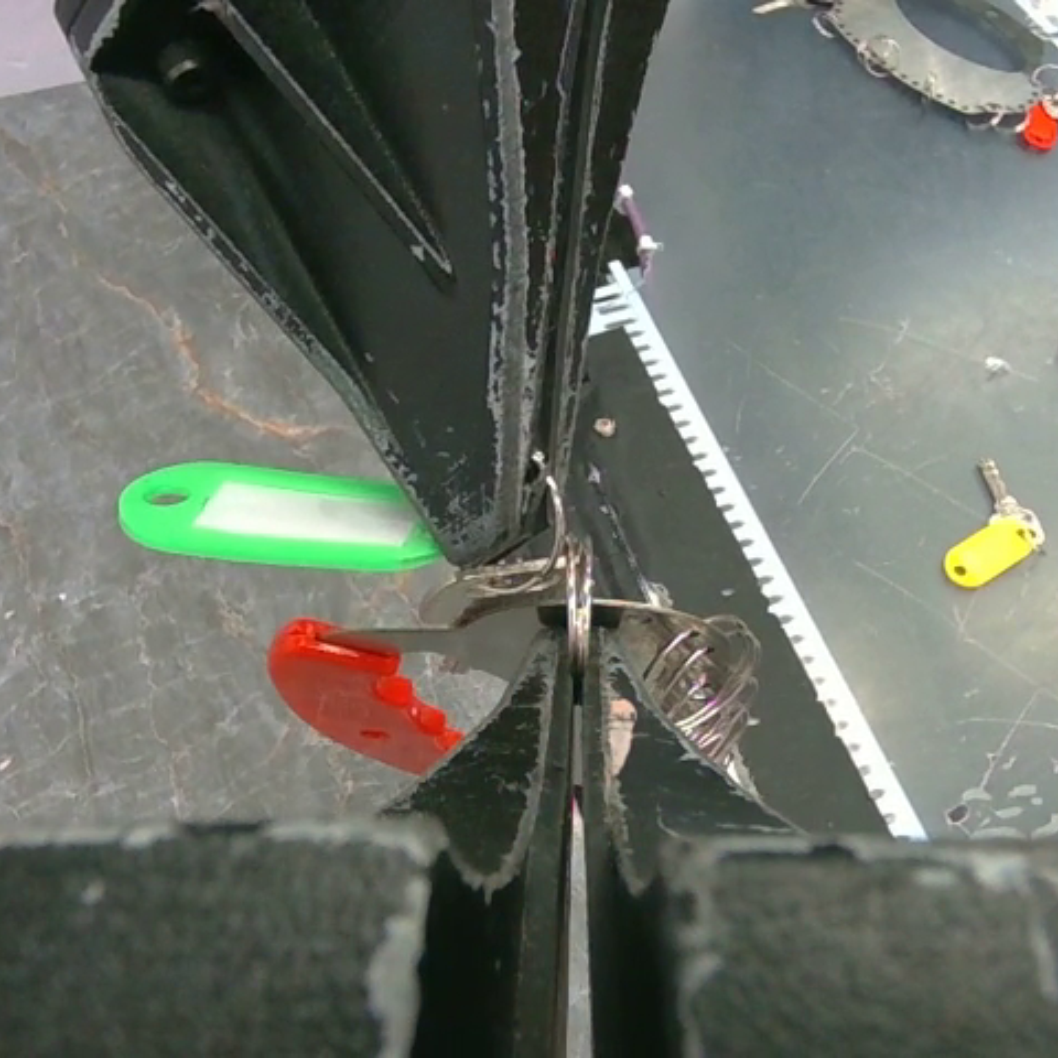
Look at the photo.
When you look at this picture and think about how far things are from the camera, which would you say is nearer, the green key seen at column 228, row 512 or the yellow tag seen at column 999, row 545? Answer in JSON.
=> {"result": "green key"}
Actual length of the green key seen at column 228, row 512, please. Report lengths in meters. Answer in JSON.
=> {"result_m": 0.043}
